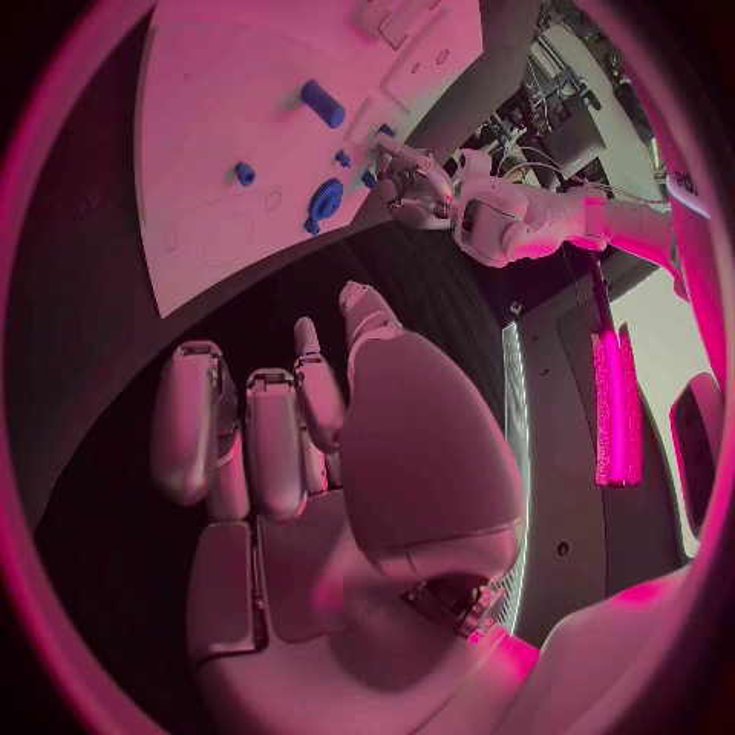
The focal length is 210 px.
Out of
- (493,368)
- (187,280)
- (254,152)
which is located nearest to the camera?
(254,152)

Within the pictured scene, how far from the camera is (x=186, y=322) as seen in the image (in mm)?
216

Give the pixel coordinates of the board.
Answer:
[199,153]

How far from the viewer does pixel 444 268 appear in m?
1.729

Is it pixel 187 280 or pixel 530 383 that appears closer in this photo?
pixel 187 280

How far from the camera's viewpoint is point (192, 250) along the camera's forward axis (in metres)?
0.144

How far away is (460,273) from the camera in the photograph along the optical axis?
2010mm

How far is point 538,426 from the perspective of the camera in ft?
4.330

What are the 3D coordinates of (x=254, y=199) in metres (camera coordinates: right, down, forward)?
(-0.109, -0.138, 0.169)

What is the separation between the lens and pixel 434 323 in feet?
4.204

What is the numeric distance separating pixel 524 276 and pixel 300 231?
3081 millimetres

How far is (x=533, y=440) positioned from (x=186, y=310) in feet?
6.609

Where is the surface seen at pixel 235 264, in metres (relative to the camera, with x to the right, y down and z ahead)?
(-0.160, -0.105, 0.220)

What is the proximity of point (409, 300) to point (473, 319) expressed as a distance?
3.594 feet

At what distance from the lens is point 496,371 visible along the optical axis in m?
1.920

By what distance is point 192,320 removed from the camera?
228 millimetres

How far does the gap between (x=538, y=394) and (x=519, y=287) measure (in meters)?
1.438
